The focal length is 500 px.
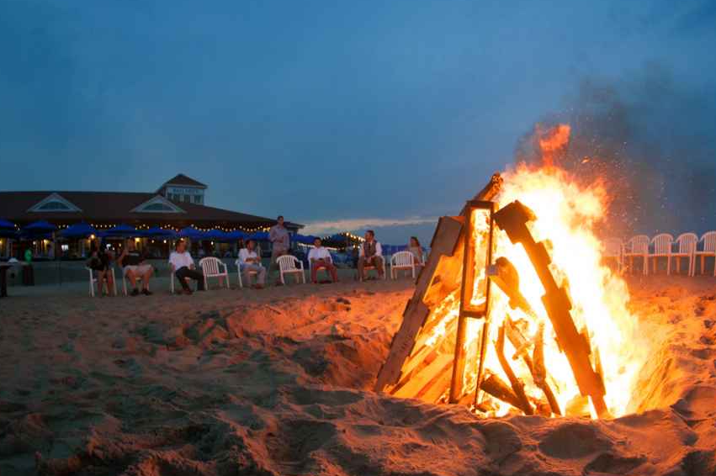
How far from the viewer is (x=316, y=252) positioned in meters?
12.5

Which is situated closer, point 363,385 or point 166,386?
point 166,386

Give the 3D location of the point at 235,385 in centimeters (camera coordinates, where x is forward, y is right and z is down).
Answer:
(374, -92, 111)

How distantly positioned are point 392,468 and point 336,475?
0.89 ft

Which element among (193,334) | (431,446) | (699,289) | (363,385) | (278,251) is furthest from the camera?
(278,251)

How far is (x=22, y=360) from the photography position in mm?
4298

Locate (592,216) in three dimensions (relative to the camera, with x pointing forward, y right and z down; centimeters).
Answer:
(490, 226, -20)

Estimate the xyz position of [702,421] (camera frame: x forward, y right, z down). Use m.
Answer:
(2.83, 1.92, 1.03)

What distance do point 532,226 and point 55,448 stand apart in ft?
10.4

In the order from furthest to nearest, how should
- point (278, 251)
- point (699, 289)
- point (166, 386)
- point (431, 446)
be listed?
1. point (278, 251)
2. point (699, 289)
3. point (166, 386)
4. point (431, 446)

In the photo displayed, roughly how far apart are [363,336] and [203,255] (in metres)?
28.5

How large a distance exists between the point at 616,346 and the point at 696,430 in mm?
2037

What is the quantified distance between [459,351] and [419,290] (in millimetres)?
507

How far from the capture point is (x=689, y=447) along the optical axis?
2.49 metres

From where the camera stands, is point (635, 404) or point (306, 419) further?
point (635, 404)

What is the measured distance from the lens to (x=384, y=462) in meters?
2.43

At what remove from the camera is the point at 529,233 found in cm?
334

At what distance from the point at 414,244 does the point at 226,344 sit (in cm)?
903

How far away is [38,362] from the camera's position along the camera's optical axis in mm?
4238

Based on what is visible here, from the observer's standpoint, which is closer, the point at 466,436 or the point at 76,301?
the point at 466,436

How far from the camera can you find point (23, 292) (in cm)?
1150

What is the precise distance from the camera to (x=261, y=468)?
2.32 meters

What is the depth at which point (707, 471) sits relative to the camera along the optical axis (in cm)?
230
